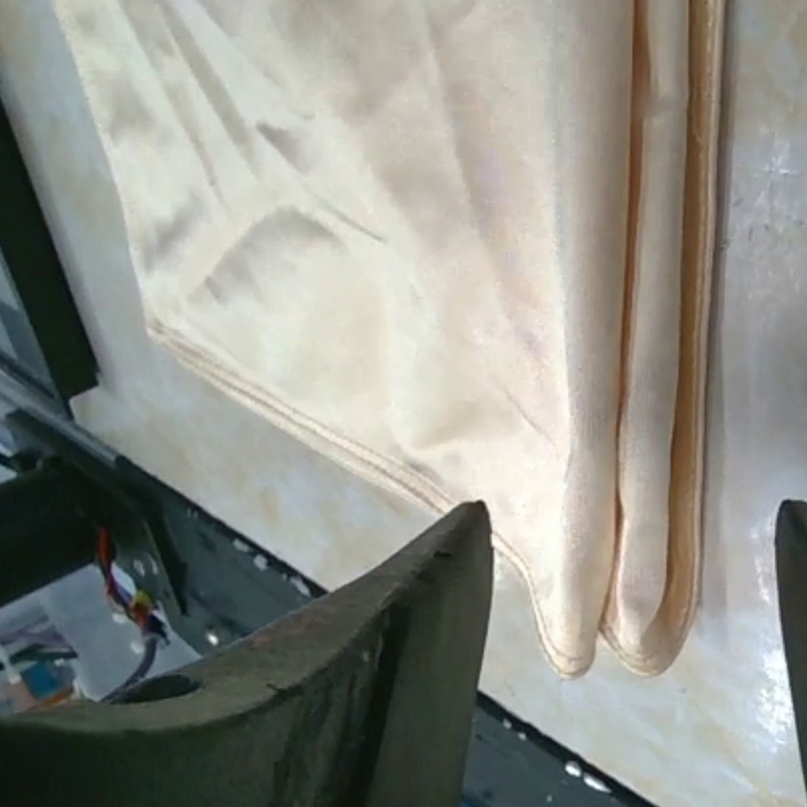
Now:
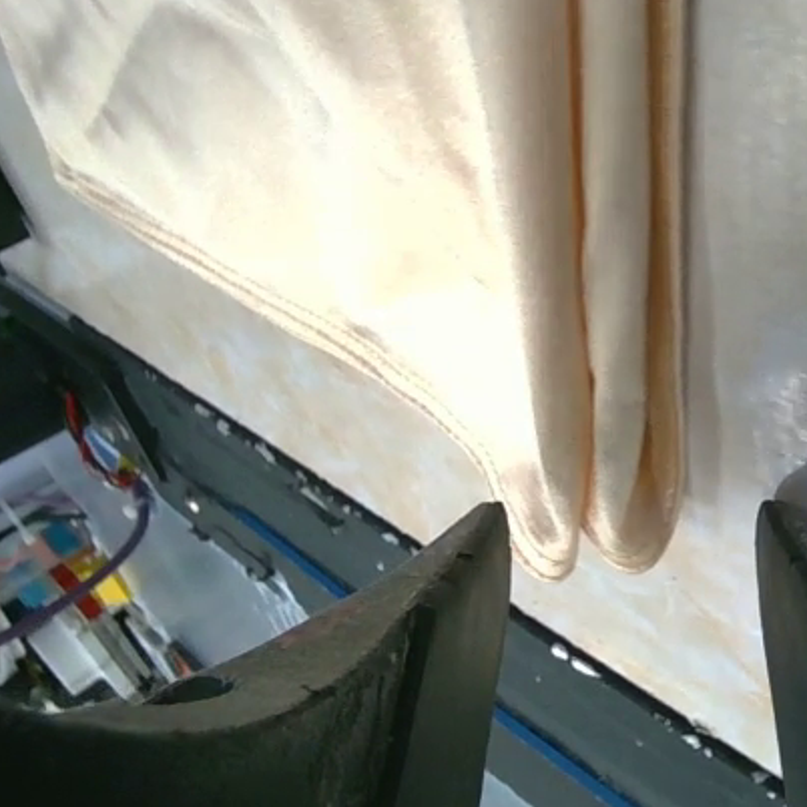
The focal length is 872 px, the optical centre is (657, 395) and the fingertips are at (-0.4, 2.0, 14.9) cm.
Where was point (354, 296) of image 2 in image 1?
[415, 438]
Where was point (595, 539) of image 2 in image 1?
[613, 643]
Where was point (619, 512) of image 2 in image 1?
[638, 623]
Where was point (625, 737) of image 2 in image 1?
out of view
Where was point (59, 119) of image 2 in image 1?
[163, 285]
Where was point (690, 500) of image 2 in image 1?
[701, 614]
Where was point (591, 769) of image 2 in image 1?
out of view
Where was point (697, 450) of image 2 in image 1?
[709, 574]
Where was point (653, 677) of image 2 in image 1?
[659, 788]
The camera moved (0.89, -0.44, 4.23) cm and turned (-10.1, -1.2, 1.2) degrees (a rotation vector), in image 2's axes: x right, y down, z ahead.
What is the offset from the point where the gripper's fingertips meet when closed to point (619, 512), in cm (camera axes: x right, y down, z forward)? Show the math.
Match in image 1: (638, 623)
Lens distortion: small
With the camera's turn undone = (638, 623) rotated by (10.1, 1.2, -1.2) degrees = (660, 465)
Shift in y = 465 - 512 = -47 px
Pixels from centre = 465 - 395 = 70 px
Depth = (focal length * move down - pixels from centre * move ahead) / shift = (872 * (-0.44) - 70 * 4.23) / (-47) = (-383.68 - 296.1) / (-47) = -679.78 / (-47) = 14.5 cm
Right of the camera = (x - centre x) * depth / focal length = (619 - 657) * 14.5 / 872 = -0.6 cm
Down from the camera = (y - centre y) * depth / focal length = (512 - 395) * 14.5 / 872 = 1.9 cm
Offset = (right, down, depth) - fingertips = (-0.6, 1.9, 14.5) - (-0.4, 2.0, 14.9) = (-0.2, -0.1, -0.4) cm
Would closing now pinch that exact spot? yes
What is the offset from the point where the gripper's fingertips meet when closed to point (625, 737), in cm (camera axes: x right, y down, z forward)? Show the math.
Match in image 1: out of view, so can't triangulate
Depth ~ 24.4 cm
Right of the camera = (x - centre x) * depth / focal length = (625 - 657) * 24.4 / 872 = -0.9 cm
Down from the camera = (y - centre y) * depth / focal length = (737 - 395) * 24.4 / 872 = 9.6 cm
Offset = (right, down, depth) - fingertips = (-0.9, 9.6, 24.4) - (-0.4, 2.0, 14.9) = (-0.5, 7.6, 9.5) cm
Would closing now pinch that exact spot? no
